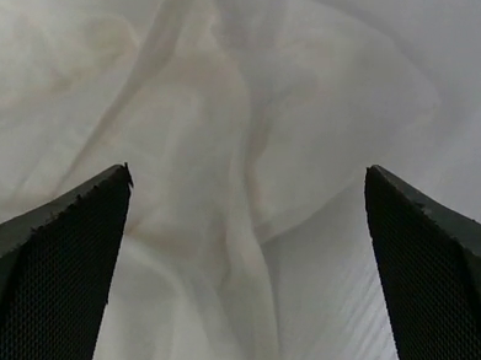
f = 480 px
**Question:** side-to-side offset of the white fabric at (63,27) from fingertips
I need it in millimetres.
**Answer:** I'd say 74 mm left.

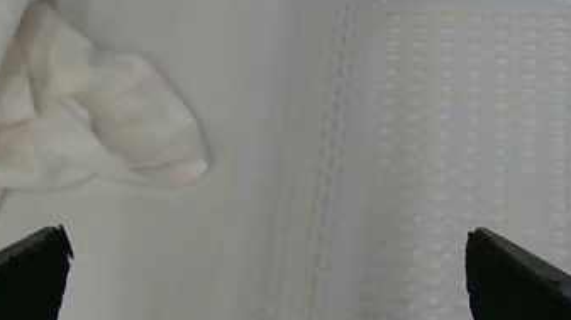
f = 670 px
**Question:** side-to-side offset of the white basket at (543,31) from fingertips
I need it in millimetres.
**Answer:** I'd say 159 mm right.

